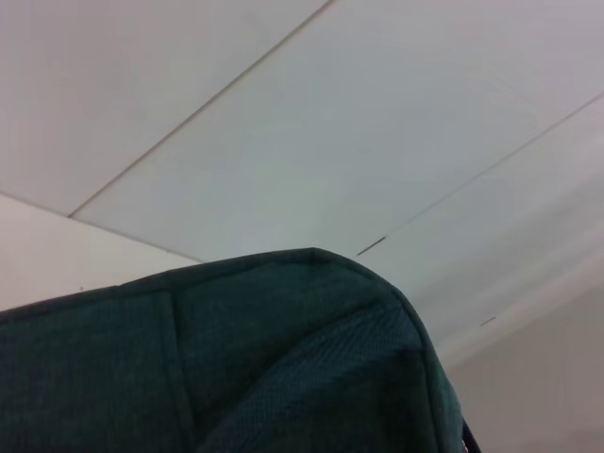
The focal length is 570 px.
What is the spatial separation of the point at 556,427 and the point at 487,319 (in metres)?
0.369

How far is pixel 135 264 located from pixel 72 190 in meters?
0.093

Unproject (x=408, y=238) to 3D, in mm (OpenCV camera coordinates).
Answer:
(147, 12, 753)

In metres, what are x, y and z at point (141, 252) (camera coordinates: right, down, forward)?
(-0.139, 0.021, 0.520)

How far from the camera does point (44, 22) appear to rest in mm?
320

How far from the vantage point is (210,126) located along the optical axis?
0.438 metres

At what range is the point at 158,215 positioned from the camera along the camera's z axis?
50.5 cm

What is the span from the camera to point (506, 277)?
1060 mm

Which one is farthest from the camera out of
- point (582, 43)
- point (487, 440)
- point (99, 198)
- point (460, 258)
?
point (487, 440)

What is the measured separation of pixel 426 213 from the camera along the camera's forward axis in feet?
2.327

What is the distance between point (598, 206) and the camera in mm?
913

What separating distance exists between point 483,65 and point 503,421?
1.178 meters

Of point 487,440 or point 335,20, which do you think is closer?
point 335,20

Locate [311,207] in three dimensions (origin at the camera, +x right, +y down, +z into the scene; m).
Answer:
(0.017, -0.023, 0.592)

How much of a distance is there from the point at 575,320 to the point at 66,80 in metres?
1.371

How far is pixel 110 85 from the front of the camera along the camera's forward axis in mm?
371

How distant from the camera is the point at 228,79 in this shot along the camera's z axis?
0.406 metres

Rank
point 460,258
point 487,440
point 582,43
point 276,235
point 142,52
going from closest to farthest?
point 142,52 → point 582,43 → point 276,235 → point 460,258 → point 487,440

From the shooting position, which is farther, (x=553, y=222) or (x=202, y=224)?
(x=553, y=222)

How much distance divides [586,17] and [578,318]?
3.568 ft

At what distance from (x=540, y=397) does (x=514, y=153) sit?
97.2cm

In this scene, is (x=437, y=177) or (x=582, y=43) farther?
(x=437, y=177)

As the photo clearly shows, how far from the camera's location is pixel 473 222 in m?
0.785
